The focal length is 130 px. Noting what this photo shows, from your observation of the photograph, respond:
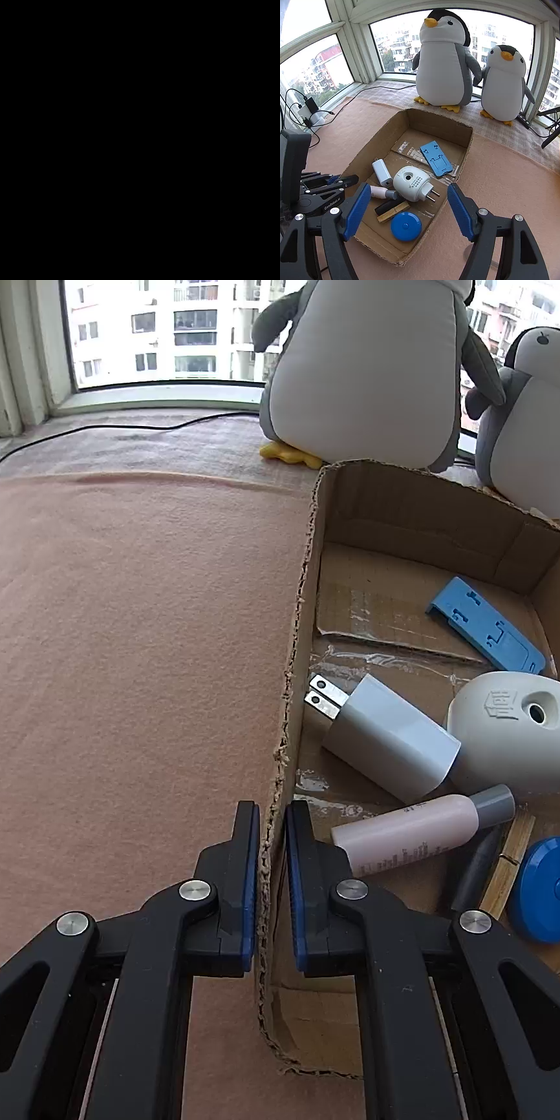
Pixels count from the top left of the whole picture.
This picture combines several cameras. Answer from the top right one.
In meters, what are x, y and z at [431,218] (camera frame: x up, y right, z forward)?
(-0.129, 0.022, 0.193)

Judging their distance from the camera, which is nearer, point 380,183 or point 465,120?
point 380,183

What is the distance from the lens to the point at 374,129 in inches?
14.15

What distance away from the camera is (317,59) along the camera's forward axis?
0.373 meters

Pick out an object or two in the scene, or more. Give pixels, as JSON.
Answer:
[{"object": "windows", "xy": [317, 71]}]

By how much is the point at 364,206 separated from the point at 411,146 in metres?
0.212

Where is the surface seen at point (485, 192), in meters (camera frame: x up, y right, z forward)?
(-0.096, 0.127, 0.215)

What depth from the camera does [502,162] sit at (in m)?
0.251

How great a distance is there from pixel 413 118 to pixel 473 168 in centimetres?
17.6

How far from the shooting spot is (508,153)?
0.862 feet

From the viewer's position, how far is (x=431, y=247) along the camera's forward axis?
163 mm

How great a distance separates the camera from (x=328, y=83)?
475 mm

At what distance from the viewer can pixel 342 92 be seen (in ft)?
1.776

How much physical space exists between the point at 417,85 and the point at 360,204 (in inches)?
15.12

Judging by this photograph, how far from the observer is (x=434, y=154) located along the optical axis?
0.265 meters

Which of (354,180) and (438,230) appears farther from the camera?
(354,180)

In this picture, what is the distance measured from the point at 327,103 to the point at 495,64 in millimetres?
656
